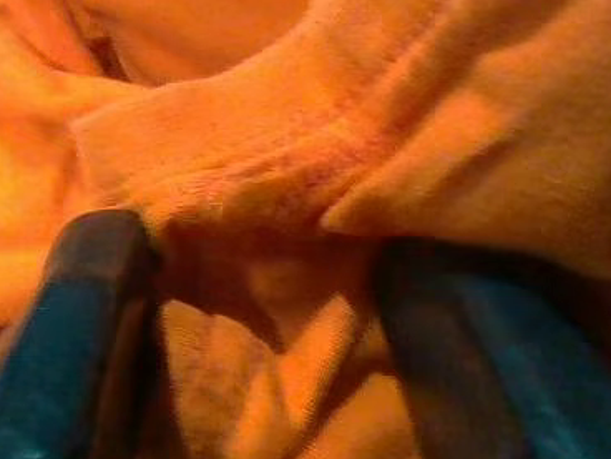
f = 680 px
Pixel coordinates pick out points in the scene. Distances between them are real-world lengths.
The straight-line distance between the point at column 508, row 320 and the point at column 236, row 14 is 2.6 inches.
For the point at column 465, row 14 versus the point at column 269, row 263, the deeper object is the point at column 269, row 263.
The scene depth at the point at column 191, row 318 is 3.5 inches.
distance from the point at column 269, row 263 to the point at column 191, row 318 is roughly 0.5 inches
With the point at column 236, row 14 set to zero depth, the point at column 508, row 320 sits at -1.6 inches.
